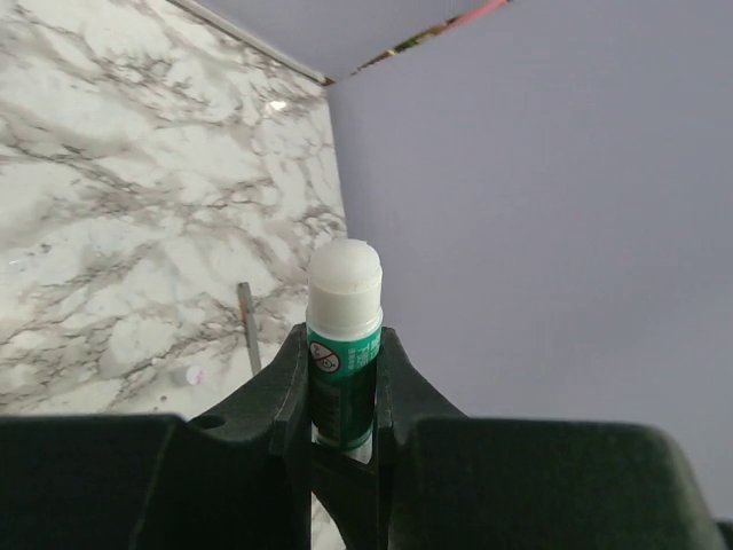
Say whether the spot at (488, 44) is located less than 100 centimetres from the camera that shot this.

yes

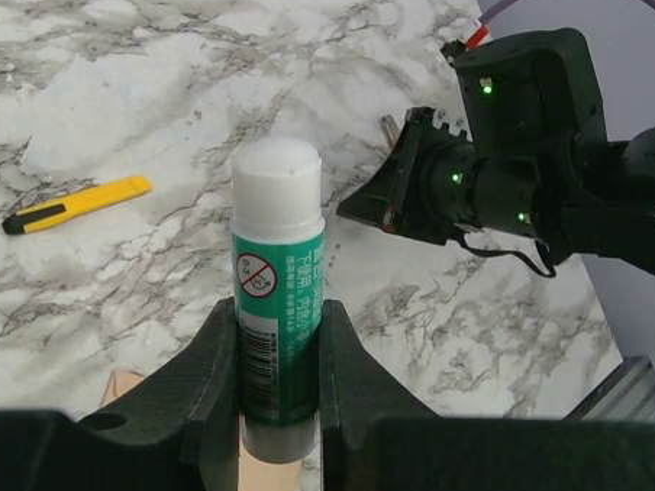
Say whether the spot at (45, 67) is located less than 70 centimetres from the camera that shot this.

yes

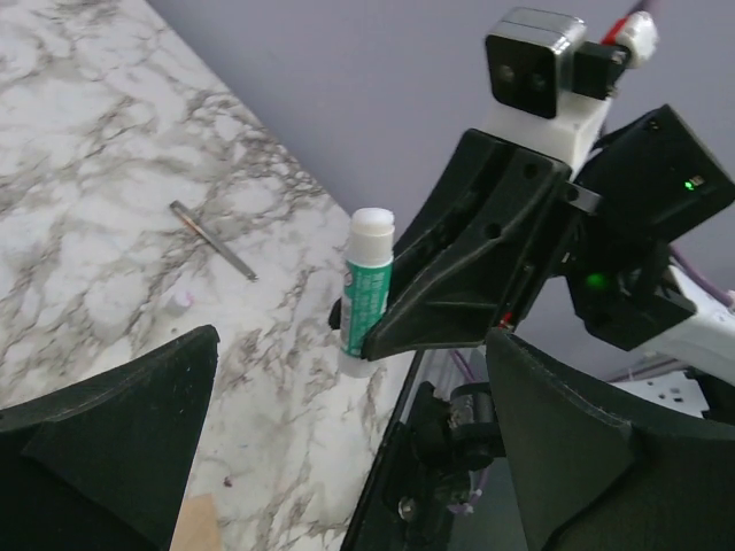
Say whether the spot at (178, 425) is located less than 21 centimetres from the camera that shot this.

yes

